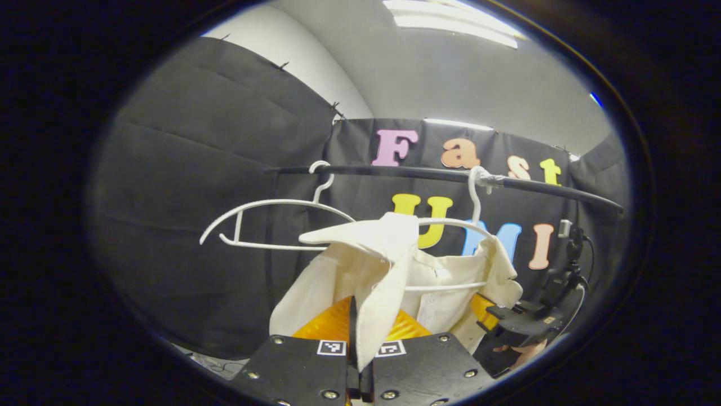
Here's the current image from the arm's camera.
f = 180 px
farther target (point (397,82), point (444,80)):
point (397,82)
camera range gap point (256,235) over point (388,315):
29.5 in
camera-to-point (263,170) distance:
33.9 in
